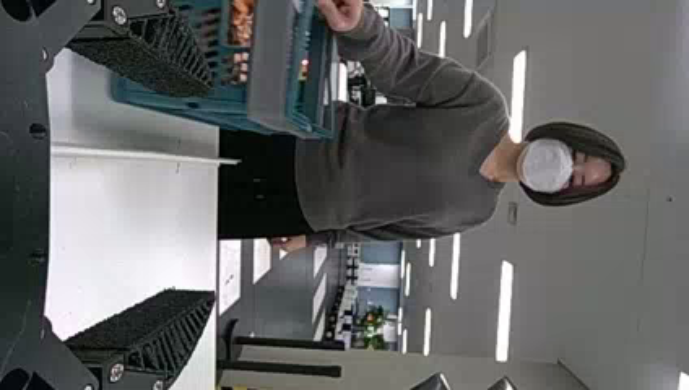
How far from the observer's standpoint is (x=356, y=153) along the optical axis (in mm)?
935

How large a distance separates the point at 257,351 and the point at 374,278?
29.565 ft

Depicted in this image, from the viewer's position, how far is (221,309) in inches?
100.06

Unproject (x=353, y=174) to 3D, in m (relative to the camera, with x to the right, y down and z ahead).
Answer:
(0.023, -0.050, 0.937)

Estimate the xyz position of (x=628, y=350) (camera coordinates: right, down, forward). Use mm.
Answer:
(1777, 986, 2191)

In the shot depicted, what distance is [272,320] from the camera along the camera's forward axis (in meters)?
3.95

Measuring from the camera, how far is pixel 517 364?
2.87 metres

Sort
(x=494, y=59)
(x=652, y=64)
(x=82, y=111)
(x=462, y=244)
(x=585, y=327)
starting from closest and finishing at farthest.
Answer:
1. (x=82, y=111)
2. (x=652, y=64)
3. (x=585, y=327)
4. (x=494, y=59)
5. (x=462, y=244)

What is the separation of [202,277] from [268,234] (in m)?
0.41

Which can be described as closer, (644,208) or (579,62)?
(644,208)

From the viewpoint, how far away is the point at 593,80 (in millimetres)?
2666

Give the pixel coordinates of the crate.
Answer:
(267, 72)

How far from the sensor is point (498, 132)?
90.4 centimetres

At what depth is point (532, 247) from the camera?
3542mm

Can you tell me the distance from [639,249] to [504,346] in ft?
7.93

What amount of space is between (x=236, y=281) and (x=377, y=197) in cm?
220.9

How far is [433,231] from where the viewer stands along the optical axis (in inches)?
40.52

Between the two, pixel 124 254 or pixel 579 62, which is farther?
pixel 579 62
